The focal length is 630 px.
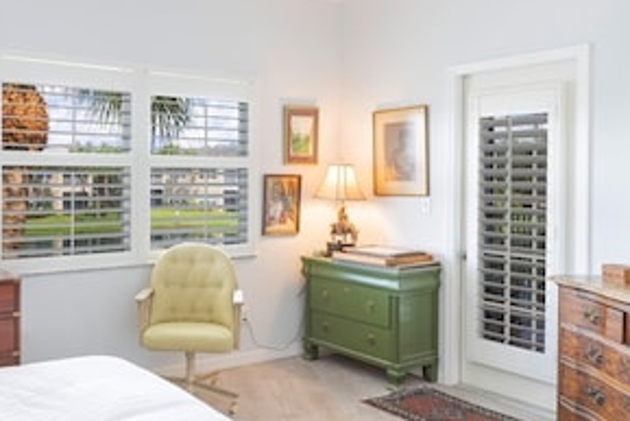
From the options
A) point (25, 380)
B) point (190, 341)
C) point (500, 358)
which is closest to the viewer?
point (25, 380)

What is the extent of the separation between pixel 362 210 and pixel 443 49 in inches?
53.5

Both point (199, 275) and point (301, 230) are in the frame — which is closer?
point (199, 275)

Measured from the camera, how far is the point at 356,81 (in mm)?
5112

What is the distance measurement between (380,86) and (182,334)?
8.10 feet

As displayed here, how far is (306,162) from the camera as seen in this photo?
16.3ft

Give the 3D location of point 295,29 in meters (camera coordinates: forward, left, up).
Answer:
(4.88, 0.18, 1.42)

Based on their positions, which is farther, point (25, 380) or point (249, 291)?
point (249, 291)

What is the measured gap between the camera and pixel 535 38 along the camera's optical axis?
4.05 metres

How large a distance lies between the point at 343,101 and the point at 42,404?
387 centimetres

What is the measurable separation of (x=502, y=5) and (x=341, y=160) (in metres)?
1.66

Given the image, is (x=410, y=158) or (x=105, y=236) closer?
(x=105, y=236)

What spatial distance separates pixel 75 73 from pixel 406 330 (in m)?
2.72

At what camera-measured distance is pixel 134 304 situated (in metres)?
4.03

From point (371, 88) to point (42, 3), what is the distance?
256 cm

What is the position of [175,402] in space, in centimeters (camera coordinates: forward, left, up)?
(181, 42, -56)

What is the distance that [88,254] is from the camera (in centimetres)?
383

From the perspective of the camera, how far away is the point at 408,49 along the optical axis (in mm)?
4726

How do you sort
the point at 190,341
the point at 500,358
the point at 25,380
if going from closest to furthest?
1. the point at 25,380
2. the point at 190,341
3. the point at 500,358

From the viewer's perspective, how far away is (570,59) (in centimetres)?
394

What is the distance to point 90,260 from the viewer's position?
3811 millimetres

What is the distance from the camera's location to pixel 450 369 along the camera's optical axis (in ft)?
15.0

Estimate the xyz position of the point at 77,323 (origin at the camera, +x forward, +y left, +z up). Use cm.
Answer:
(376, 150, -72)
